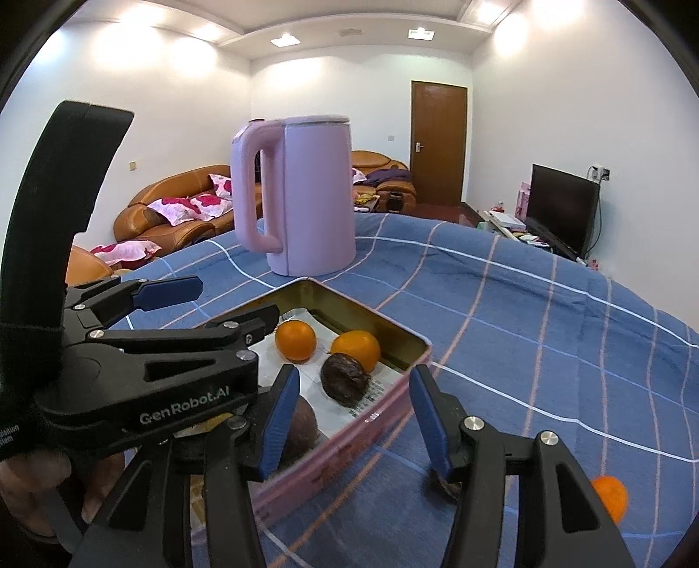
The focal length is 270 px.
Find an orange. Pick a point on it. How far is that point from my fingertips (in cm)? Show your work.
Where the fingertips would meet: at (354, 374), depth ≈ 12.9 cm
Orange: at (358, 344), depth ≈ 19.7 cm
Ahead = object depth - fingertip depth = 19.7 - 12.9 = 6.8 cm
Right of the fingertips ≈ 0.3 cm
Down from the fingertips ≈ -0.4 cm
Distance = √(ahead² + right² + down²) = √(6.8² + 0.3² + (-0.4)²) = 6.8 cm
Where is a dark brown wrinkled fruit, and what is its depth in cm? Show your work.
Pixel: (345, 381)
Edge pixels: (323, 364), (365, 393)
Size in the image = √((365 - 323)² + (393 - 364)²) = 51 px
True size ≈ 3.5 cm
Distance = focal length × true size / size in the image = 270 × 3.5 / 51 = 18.5 cm
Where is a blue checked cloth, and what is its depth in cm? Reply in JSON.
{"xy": [540, 342], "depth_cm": 23.3}
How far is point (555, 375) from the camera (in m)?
0.193
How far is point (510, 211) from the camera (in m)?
2.277
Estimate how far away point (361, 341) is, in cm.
19.9
